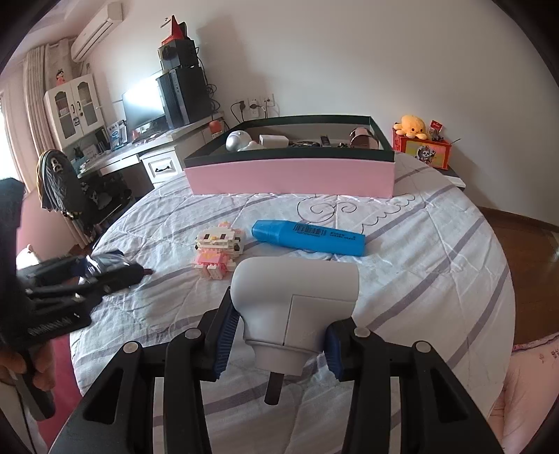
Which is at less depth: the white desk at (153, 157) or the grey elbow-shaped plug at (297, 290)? the grey elbow-shaped plug
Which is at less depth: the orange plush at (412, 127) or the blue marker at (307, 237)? the blue marker
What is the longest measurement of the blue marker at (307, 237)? 10.4cm
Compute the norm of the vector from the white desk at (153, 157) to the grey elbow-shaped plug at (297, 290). 123.3cm
